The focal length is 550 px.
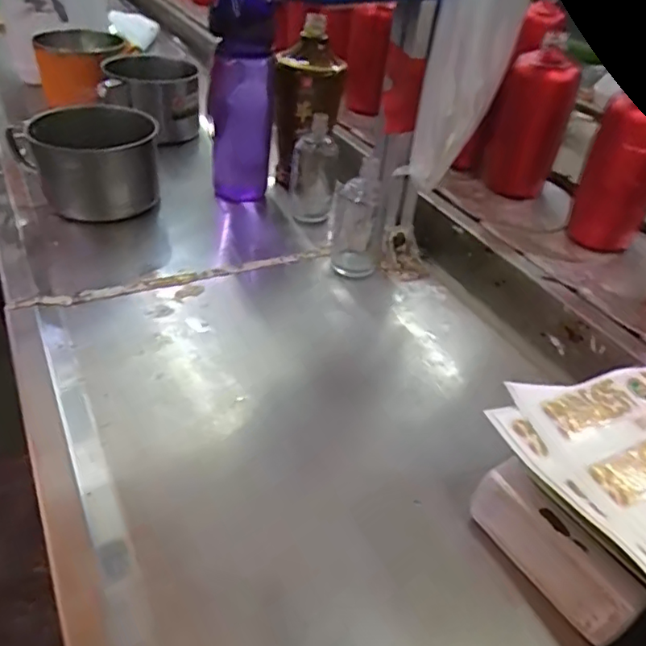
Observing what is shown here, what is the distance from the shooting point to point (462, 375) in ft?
1.638

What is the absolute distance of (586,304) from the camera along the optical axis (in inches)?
21.34

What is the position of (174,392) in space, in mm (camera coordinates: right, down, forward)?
(-119, 56, 443)

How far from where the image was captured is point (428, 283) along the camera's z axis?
23.73 inches

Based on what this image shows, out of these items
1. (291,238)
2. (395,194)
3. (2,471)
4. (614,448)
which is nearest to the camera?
(614,448)

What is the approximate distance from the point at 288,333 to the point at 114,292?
0.554 feet

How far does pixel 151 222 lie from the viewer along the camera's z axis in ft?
2.067

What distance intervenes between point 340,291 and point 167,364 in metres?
0.210

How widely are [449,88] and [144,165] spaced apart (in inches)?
13.16

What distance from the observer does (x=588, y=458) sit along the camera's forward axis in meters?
0.351

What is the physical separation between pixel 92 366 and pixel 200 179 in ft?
1.282

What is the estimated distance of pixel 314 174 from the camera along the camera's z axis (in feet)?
2.311

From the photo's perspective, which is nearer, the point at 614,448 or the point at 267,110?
the point at 614,448

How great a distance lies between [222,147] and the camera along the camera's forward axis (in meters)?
0.653

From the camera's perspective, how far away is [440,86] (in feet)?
1.374

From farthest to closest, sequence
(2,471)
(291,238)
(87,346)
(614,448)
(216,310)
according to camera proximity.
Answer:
(2,471), (291,238), (216,310), (87,346), (614,448)

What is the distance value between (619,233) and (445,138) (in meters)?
0.294

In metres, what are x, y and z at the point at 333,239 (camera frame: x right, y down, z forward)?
(0.011, -0.094, 0.625)

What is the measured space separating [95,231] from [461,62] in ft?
1.374

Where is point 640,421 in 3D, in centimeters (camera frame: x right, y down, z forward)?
(21.6, 6.7, 37.8)

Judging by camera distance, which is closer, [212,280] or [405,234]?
[212,280]

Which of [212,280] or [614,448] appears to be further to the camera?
[212,280]

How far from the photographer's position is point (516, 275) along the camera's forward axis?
1.900 ft
